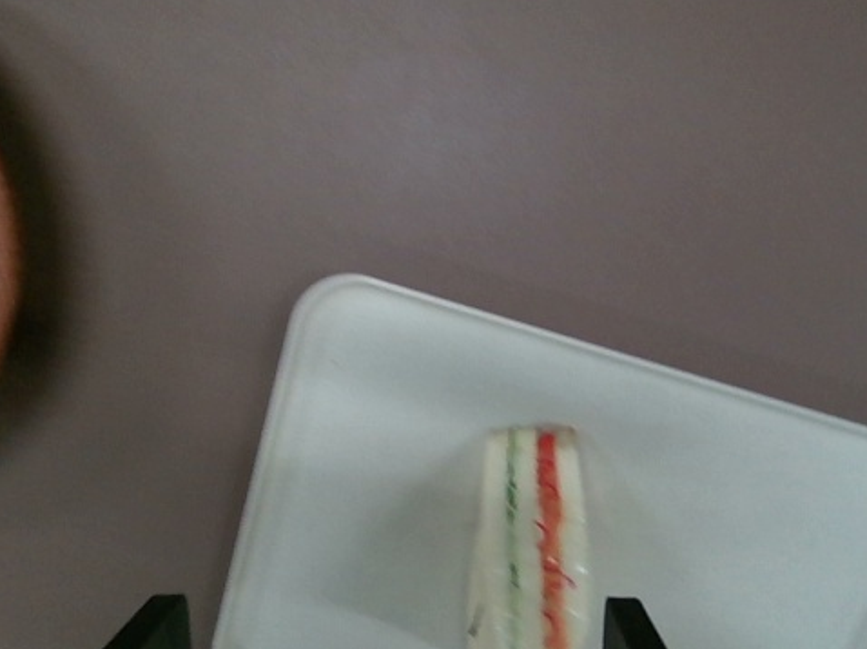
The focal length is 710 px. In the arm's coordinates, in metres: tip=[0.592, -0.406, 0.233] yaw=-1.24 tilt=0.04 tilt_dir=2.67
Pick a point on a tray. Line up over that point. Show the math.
Tray: at (773, 530)
Where the gripper would land: (441, 397)
Offset right in the image ≈ 0.187 m
Offset up in the image ≈ -0.079 m
Image right, in the arm's axes = (cos(yaw), sin(yaw)) = (cos(-1.24), sin(-1.24)) = (0.325, -0.946)
Image up, in the arm's axes = (-sin(yaw), cos(yaw)) = (0.946, 0.325)
Move = offset right * image right + offset up * image up = 0.187 * (0.325, -0.946) + (-0.079) * (0.946, 0.325) = (-0.014, -0.203) m
New position = tip + move = (0.592, -0.406) + (-0.014, -0.203) = (0.578, -0.609) m
Length of the move = sqrt((-0.014)^2 + (-0.203)^2) = 0.203 m
Lined up already (within 0.02 m)? 0.203 >= 0.02, so no
